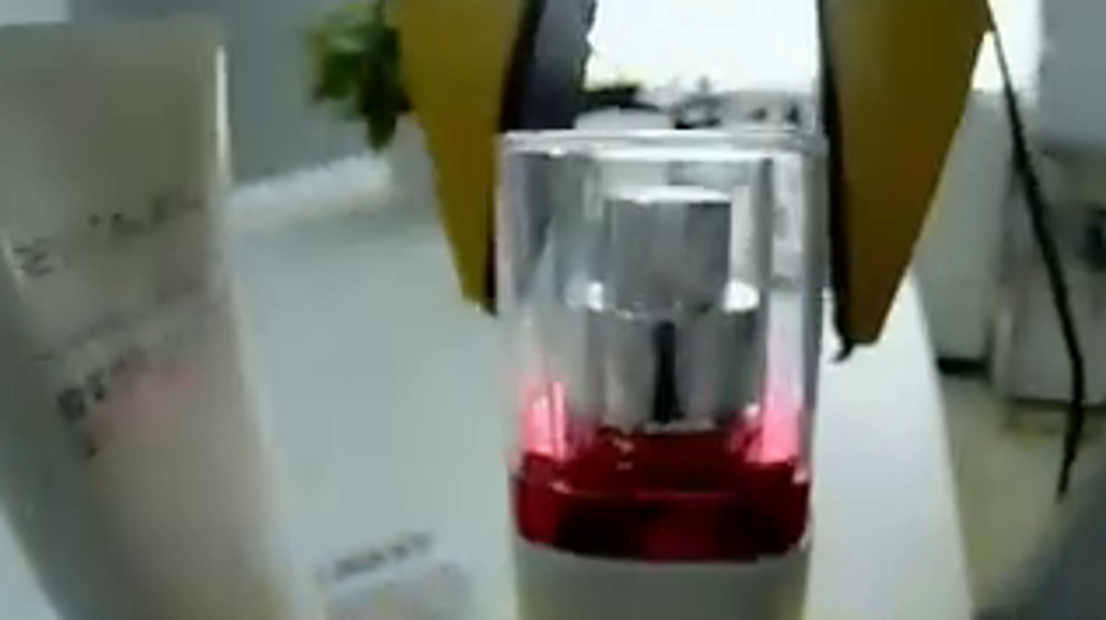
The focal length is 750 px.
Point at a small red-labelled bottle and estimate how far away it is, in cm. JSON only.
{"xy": [659, 253], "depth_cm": 8.0}
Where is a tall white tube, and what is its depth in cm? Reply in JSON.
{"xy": [54, 155], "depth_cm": 6.2}
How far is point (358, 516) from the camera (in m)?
0.292
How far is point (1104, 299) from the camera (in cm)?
171.3
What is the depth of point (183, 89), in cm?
8.0
